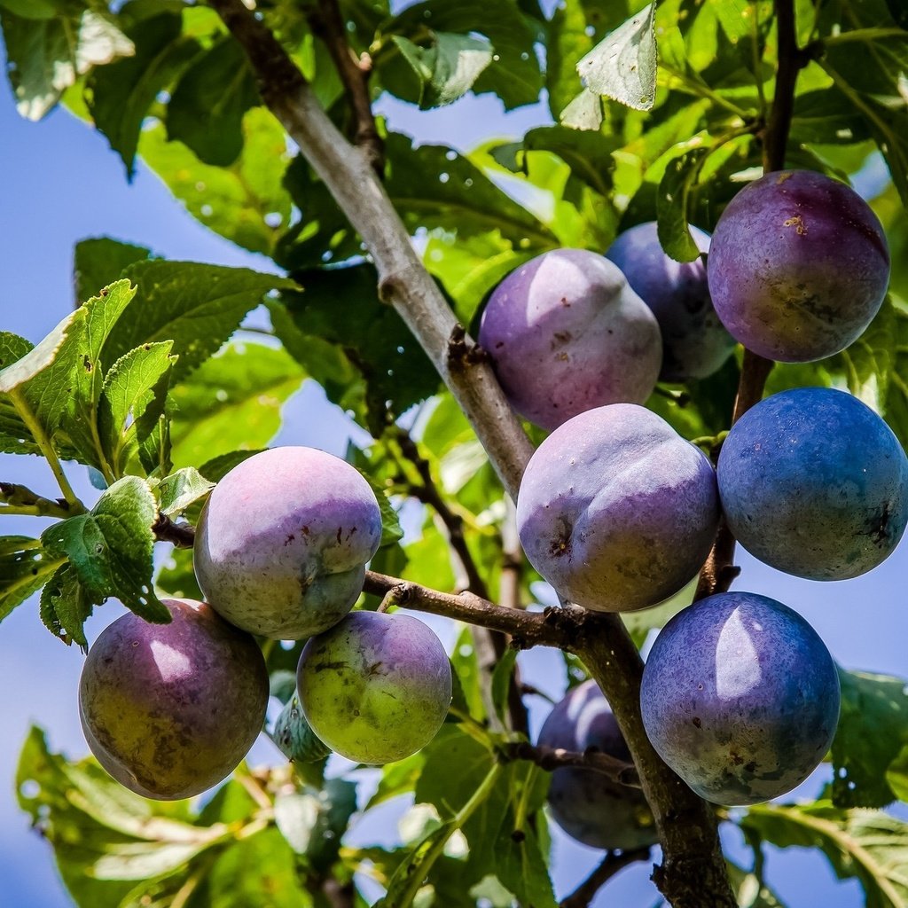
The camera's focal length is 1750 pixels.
(1) Before the grasp: does the plum at pixel 740,697 fit within a 2 centimetres grip aperture? Reply YES or NO.
Solution: NO
(2) Which is at a greater distance from the camera, the plum at pixel 740,697 or the green leaf at pixel 189,308?
Solution: the green leaf
